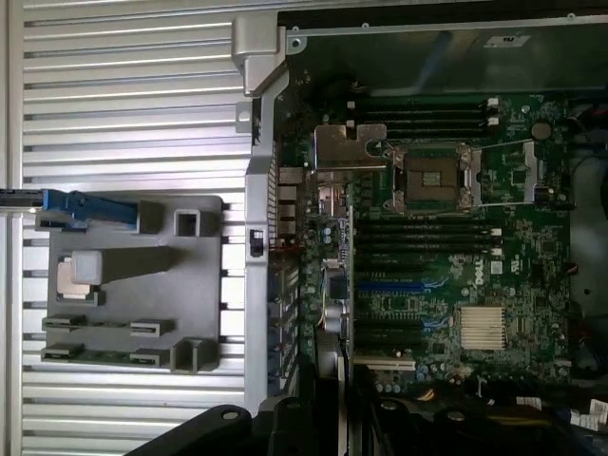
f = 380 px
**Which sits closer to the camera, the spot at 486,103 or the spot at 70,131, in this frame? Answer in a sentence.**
Comparing the spot at 486,103 with the spot at 70,131, the nearer to the camera is the spot at 486,103.

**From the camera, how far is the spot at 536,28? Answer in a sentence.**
Seen from the camera, the spot at 536,28 lies at a depth of 270 mm.

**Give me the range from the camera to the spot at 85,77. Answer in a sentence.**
The spot at 85,77 appears at a camera distance of 468 mm.

